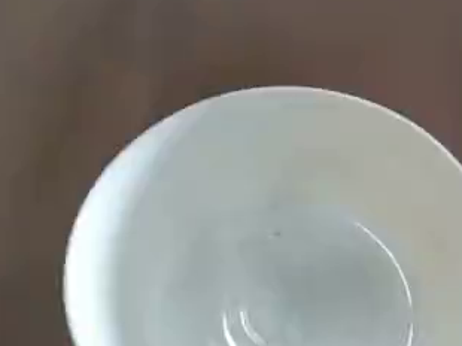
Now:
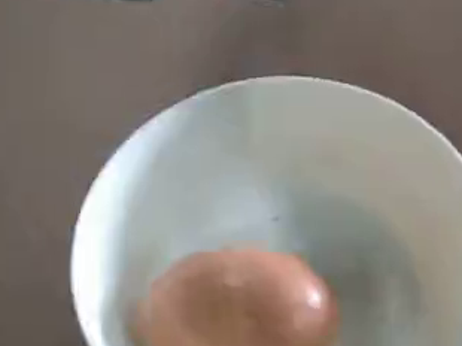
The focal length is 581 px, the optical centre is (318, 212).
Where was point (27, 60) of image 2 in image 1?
[27, 68]
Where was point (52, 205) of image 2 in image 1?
[52, 211]
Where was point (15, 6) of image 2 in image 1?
[15, 15]
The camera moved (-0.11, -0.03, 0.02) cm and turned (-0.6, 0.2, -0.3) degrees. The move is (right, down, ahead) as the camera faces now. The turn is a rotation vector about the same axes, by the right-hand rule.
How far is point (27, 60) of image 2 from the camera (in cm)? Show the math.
In image 1: (27, 68)
Lens distortion: small
Corrected for the turn = (27, 68) rotated by (0.6, -0.2, 0.3) degrees = (24, 60)
Disparity in x = 24 − 27 = -3 px, too small to triangulate
Estimated depth ≈ 25.0 cm
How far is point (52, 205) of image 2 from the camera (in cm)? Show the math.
In image 1: (52, 211)
Lens distortion: small
Corrected for the turn = (52, 211) rotated by (0.6, -0.2, 0.3) degrees = (50, 204)
Disparity in x = 50 − 52 = -2 px, too small to triangulate
Estimated depth ≈ 21.4 cm
